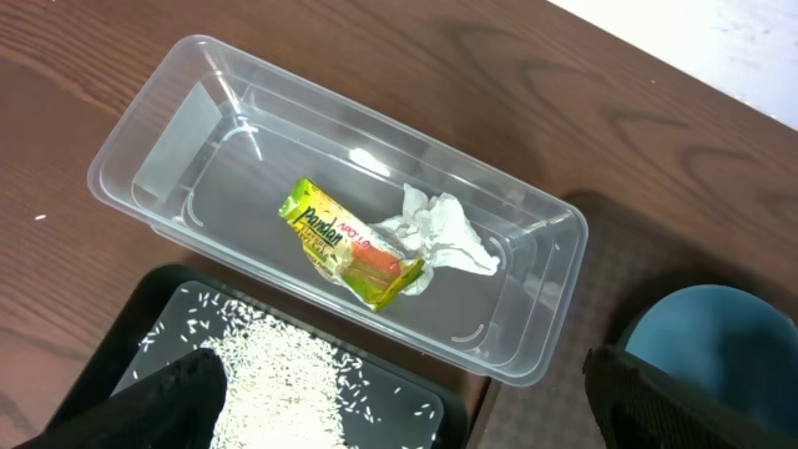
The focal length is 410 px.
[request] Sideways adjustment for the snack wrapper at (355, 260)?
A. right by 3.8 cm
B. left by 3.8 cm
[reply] B.
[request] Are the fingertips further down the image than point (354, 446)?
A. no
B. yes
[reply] A.
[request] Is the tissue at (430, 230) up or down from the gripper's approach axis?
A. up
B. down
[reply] B.
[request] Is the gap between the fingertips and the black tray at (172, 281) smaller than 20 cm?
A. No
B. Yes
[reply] A.
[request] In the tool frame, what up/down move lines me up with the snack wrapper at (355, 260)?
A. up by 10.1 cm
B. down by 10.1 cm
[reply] B.
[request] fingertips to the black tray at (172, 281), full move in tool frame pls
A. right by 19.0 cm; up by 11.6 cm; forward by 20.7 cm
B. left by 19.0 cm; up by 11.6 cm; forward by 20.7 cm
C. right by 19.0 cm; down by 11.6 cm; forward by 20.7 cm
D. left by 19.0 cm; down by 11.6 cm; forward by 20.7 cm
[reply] D.
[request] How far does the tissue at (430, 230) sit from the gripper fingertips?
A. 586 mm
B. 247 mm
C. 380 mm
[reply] B.
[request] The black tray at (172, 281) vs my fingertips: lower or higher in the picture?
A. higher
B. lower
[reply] A.
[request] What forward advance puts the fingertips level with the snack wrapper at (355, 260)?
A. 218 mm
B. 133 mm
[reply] A.
